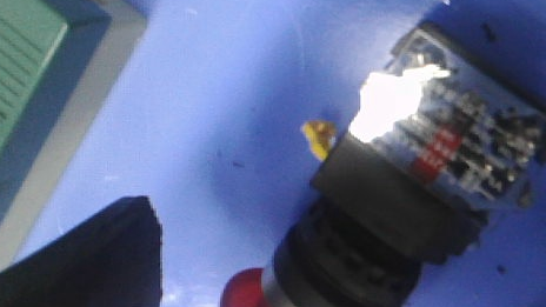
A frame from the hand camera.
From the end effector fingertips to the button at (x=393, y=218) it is 0.7 inches.
